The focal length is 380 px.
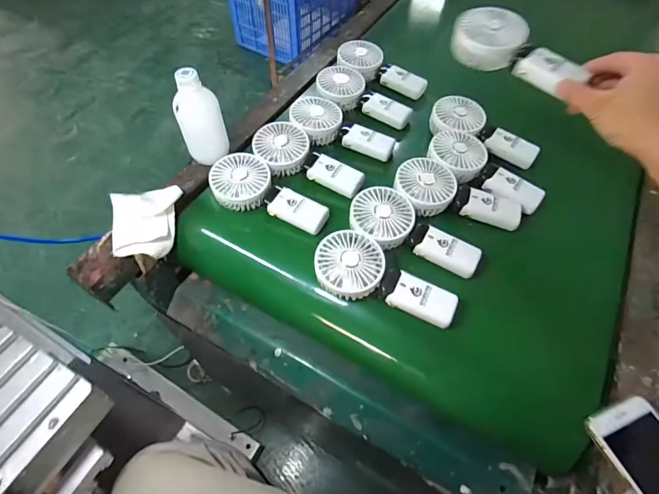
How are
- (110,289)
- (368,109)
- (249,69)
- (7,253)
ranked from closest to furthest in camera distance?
(110,289)
(368,109)
(7,253)
(249,69)

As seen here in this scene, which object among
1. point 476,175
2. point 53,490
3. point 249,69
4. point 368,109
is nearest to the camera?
point 53,490

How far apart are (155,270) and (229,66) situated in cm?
186.4

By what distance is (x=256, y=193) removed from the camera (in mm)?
554

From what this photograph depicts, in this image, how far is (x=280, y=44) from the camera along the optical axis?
2016 mm

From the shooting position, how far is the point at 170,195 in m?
0.557

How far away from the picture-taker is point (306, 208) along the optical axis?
0.549 m

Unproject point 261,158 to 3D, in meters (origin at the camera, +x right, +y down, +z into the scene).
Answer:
(-0.105, -0.137, 0.587)

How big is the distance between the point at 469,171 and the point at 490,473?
1.400 ft

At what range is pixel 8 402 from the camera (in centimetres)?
35.5

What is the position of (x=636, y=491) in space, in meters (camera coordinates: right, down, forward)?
(0.296, 0.236, 0.366)

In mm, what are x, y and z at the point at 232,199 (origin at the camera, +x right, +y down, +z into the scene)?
(-142, -69, 558)

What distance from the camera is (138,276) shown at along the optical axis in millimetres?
568

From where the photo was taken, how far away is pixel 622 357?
0.450 metres

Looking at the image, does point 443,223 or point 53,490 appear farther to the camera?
point 443,223

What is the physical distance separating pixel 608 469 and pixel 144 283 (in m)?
0.625

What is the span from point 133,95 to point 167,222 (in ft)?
5.997

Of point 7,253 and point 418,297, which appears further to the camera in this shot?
point 7,253

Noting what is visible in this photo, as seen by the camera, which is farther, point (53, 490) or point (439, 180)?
point (439, 180)

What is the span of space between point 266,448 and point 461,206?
2.897 feet

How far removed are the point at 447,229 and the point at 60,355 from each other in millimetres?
590

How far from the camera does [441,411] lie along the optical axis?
1.784 feet

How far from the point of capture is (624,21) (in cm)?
132.2
